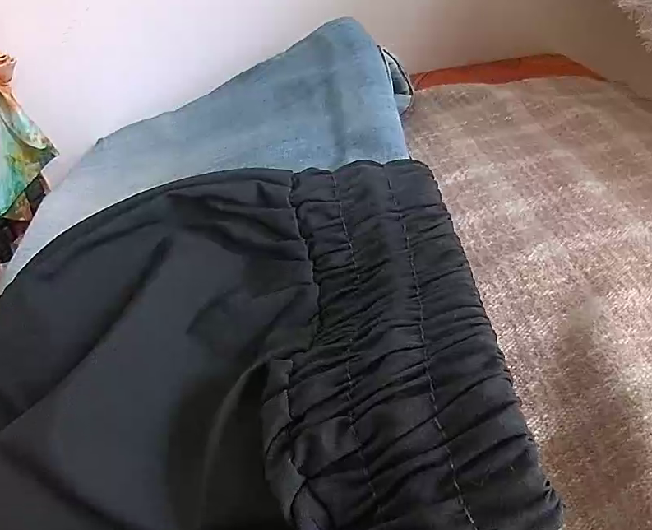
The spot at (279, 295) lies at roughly 0.16 m from the camera.
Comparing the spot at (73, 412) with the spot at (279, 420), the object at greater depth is the spot at (73, 412).
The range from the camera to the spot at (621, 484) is 0.12 m.
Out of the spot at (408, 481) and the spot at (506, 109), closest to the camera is the spot at (408, 481).
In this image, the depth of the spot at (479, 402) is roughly 0.10 m.
